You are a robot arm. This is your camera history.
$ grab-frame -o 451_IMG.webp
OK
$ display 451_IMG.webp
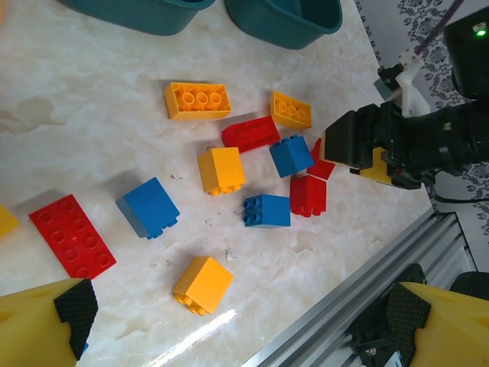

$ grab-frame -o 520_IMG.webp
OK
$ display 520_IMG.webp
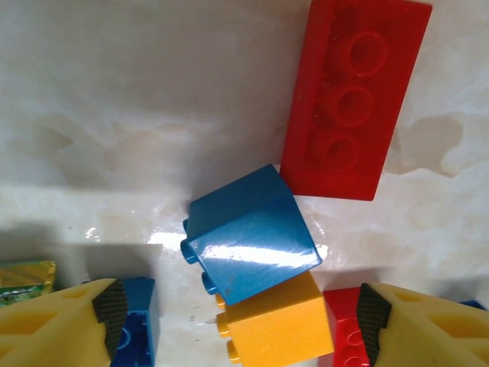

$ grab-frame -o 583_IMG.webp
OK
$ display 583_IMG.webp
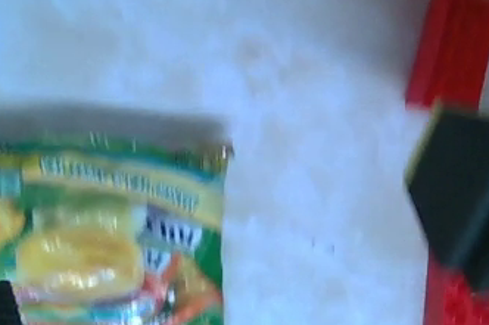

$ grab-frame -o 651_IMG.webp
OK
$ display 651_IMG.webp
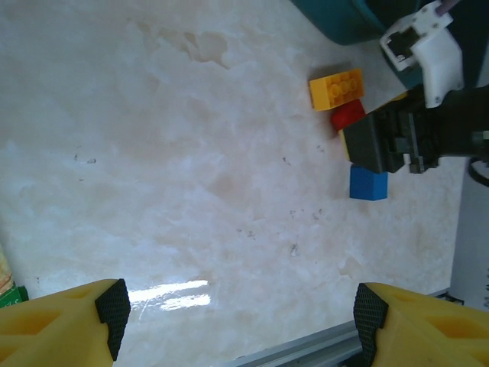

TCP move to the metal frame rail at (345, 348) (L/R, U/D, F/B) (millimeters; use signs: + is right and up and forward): +140, -302, +197
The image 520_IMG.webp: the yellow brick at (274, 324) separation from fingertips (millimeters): 31
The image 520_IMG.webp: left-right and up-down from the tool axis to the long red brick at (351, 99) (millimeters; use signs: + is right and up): +35, +54
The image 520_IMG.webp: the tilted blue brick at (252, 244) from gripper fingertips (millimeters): 17
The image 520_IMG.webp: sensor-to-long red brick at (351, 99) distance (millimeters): 97
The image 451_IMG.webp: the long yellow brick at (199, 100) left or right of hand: left
